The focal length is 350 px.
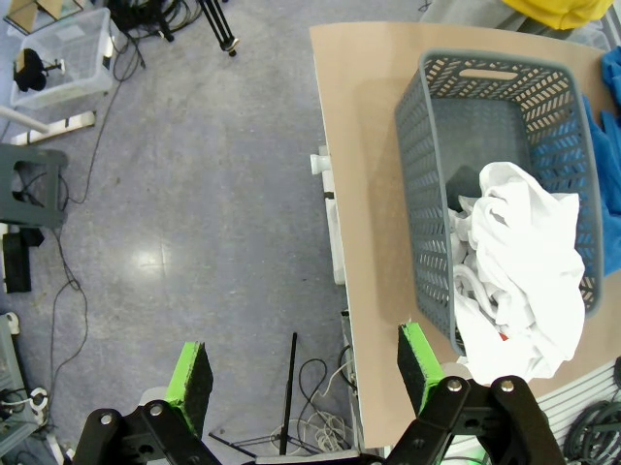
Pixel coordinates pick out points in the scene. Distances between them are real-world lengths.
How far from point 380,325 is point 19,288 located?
5.309 ft

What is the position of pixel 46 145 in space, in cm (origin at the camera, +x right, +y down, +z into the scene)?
(-121.4, -41.1, 126.0)

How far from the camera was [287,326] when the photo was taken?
1.311 metres

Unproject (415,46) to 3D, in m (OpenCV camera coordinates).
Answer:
(0.147, -0.261, 0.424)

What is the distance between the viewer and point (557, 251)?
31.2 centimetres

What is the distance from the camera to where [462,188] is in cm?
42.5

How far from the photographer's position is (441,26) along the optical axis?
42.2cm

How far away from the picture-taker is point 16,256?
1200 mm

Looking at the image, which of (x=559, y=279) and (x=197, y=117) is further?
(x=197, y=117)

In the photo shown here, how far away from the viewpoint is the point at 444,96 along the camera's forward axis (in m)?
0.412

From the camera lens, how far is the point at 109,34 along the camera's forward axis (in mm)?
1133

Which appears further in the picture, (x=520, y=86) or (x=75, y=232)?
(x=75, y=232)

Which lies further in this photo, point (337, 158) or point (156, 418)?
point (337, 158)

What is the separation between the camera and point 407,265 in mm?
431

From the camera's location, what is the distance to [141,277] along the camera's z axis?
1289 millimetres

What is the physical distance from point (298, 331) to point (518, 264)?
43.71 inches

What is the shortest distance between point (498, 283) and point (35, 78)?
179.7 cm

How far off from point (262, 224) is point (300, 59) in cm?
67.5

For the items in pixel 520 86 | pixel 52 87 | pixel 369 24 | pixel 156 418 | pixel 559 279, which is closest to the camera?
pixel 156 418

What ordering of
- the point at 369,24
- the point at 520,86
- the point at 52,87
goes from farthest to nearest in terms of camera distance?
the point at 52,87, the point at 369,24, the point at 520,86

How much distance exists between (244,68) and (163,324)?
107.3 centimetres

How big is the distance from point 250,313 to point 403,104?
108.2 centimetres

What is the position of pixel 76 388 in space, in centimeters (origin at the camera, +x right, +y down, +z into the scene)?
(-110.3, 73.0, 128.7)
